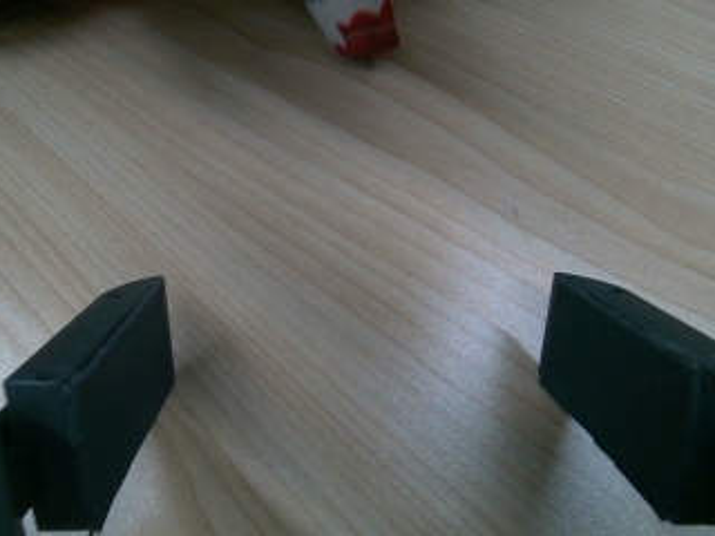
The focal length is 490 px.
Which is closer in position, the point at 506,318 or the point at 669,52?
the point at 506,318

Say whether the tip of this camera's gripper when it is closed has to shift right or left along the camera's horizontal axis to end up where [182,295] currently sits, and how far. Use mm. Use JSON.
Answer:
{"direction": "left", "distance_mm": 39}

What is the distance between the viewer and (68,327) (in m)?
0.065

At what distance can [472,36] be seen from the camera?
0.527 feet

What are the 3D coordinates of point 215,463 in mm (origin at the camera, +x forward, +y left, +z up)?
(93, 28, -38)

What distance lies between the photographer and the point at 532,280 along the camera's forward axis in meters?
0.118

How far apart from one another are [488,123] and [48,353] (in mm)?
125

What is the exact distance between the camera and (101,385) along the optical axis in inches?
2.32

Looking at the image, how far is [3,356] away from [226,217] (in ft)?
0.192

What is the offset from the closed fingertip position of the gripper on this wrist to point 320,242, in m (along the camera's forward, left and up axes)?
(0.006, 0.007, 0.013)

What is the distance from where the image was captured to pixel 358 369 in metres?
0.105

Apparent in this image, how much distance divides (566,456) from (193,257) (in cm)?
9.1

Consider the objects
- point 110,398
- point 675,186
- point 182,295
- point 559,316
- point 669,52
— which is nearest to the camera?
point 110,398

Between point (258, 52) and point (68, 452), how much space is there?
0.132m

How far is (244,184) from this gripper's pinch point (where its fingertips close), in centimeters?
4.2

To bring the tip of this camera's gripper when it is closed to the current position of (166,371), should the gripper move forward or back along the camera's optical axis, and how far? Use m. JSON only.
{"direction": "back", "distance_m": 0.026}

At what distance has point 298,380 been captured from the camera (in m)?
0.102

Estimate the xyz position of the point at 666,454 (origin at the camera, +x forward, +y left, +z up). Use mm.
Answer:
(68, -41, -25)

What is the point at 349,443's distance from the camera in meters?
0.097

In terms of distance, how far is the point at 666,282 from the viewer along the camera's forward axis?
0.121 metres

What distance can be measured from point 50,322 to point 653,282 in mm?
140

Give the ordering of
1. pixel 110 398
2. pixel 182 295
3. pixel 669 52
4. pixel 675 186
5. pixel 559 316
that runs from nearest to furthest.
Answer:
1. pixel 110 398
2. pixel 559 316
3. pixel 182 295
4. pixel 675 186
5. pixel 669 52

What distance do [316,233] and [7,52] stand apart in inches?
4.70

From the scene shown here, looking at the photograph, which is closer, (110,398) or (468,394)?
(110,398)

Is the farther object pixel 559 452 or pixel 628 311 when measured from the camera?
pixel 559 452

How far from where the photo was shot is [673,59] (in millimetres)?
161

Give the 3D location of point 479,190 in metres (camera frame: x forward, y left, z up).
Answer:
(0.130, -0.031, 0.020)
